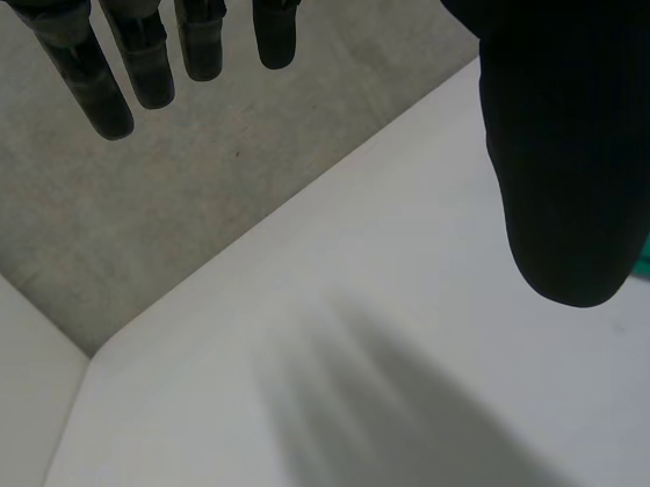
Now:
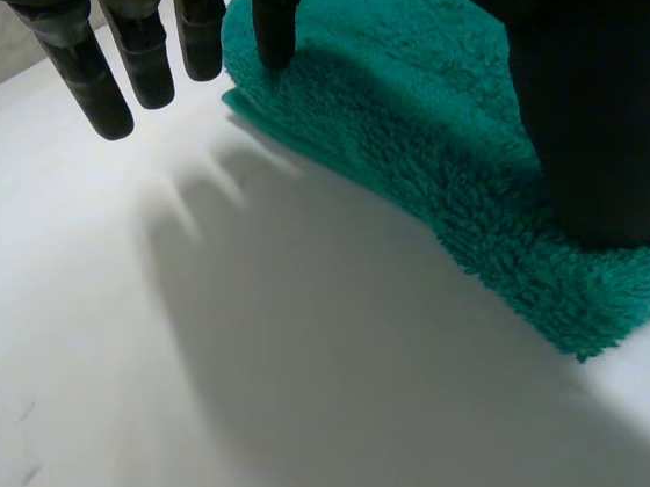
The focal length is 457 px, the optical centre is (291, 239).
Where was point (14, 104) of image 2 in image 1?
[250, 268]
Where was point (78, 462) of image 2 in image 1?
out of view
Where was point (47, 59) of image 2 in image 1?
[258, 225]
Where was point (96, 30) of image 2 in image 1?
[295, 195]
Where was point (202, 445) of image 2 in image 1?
out of view
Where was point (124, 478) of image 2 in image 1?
out of view
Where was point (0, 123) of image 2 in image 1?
[247, 286]
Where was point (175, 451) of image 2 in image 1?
out of view
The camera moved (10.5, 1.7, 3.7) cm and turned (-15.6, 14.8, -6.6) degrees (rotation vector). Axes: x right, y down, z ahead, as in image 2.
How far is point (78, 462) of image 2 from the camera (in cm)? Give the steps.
Same point in image 1: out of view, so can't triangulate
Estimated depth ≈ 12.7 cm
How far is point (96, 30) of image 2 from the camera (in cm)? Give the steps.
Same point in image 1: (295, 195)
Lens distortion: small
Without the rotation = (295, 195) rotated by (15.6, -14.8, 6.6) degrees = (184, 52)
Parallax in x = 184 - 96 = 88 px
Pixels from centre = 184 - 291 = -107 px
Depth = (focal length * move right - pixels from centre * move ahead) / parallax = (457 * 10.5 - (-107) * 3.7) / 88 = (4798.5 - (-395.9)) / 88 = 5194.4 / 88 = 59.0 cm
